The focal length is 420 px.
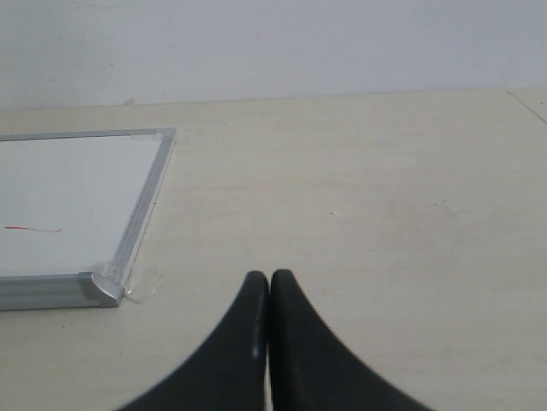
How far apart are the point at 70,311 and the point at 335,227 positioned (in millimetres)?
234

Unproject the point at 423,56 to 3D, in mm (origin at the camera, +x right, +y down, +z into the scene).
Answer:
(223, -194, 626)

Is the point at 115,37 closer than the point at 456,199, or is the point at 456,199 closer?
the point at 456,199

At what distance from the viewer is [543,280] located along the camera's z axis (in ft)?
1.099

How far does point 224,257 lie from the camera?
14.74 inches

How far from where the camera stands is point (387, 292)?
13.03 inches

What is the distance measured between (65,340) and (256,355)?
0.939 feet

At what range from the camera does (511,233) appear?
379 mm

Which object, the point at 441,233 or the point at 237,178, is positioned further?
the point at 237,178

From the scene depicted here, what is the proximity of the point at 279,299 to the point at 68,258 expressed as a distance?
0.323 metres

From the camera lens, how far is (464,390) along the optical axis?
0.264 m

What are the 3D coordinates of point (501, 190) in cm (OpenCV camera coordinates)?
(23.2, 0.2, 43.0)

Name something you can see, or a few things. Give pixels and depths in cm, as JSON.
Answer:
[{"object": "bench", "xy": [385, 214], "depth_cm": 41.0}]

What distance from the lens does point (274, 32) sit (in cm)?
61.0

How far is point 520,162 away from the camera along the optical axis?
47.0 centimetres

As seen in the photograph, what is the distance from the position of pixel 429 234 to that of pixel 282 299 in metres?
0.319

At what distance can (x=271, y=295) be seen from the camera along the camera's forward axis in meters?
0.101

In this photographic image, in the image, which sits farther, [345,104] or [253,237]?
[345,104]
